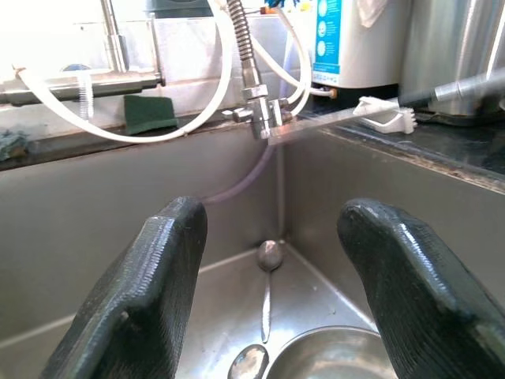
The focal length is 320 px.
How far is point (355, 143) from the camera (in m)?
0.34
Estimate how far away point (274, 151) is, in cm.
46.3
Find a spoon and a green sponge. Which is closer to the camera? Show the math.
Spoon: at (269, 252), depth ≈ 49.0 cm
Green sponge: at (146, 114), depth ≈ 40.5 cm
Depths: 40.5 < 49.0
Closer to the camera: green sponge
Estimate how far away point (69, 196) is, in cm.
35.8
